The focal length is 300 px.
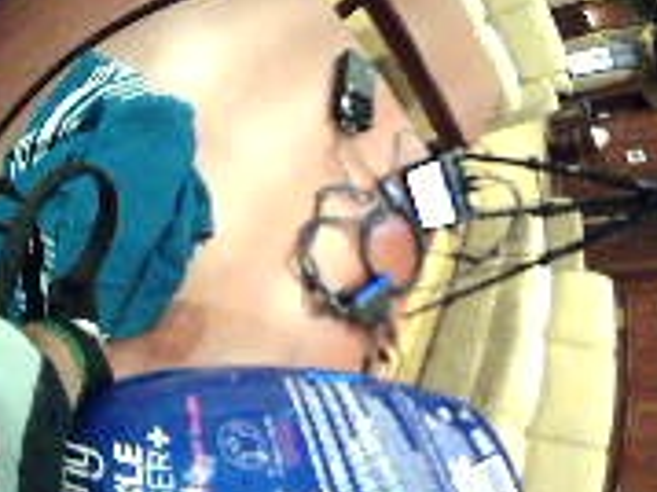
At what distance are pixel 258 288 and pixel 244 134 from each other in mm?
179

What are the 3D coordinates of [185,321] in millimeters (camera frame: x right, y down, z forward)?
(-153, 76, 291)

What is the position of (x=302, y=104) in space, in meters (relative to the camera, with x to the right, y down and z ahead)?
(-0.041, -0.190, 0.382)

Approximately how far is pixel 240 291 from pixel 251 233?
0.217 feet

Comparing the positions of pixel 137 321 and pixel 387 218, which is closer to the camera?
pixel 137 321

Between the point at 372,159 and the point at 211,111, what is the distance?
0.250 meters

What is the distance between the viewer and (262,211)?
347mm

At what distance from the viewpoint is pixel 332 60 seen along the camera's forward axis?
0.421m

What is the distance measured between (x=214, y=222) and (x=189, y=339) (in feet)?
0.417

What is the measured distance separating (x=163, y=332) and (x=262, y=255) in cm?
14.0

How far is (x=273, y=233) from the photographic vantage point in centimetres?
35.3

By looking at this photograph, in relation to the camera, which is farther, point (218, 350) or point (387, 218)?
point (387, 218)

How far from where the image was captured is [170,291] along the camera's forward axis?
0.257 metres

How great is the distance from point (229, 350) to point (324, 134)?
0.299m

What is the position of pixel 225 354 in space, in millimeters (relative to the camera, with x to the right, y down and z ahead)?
(-117, 116, 310)

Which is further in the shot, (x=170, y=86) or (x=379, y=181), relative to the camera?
(x=379, y=181)

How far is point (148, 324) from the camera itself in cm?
24.7

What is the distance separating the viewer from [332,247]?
400mm

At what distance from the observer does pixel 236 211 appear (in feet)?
1.085

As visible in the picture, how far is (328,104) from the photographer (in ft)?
1.337

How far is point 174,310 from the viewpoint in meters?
0.287
